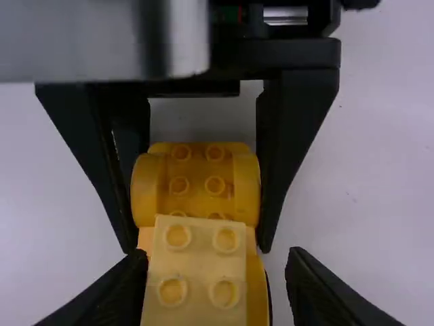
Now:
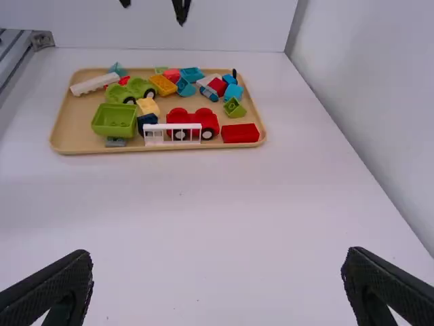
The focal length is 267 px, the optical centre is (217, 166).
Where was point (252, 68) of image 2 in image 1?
out of view
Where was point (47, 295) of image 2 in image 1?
on the gripper
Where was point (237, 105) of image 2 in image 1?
out of view
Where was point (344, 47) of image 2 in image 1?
out of view
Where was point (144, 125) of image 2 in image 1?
out of view
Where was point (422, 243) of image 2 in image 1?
out of view
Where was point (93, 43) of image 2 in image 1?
out of view
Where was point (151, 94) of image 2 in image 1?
out of view
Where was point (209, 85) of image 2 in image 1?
out of view
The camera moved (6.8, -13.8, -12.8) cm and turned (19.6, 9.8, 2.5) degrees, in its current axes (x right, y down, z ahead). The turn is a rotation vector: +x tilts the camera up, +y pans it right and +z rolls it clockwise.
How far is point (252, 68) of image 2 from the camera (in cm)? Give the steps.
In image 1: out of view, so can't triangulate
Estimated depth ≈ 70.6 cm
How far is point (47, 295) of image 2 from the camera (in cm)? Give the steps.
In image 1: it moves with the camera, so can't triangulate
Estimated depth ≈ 7.1 cm
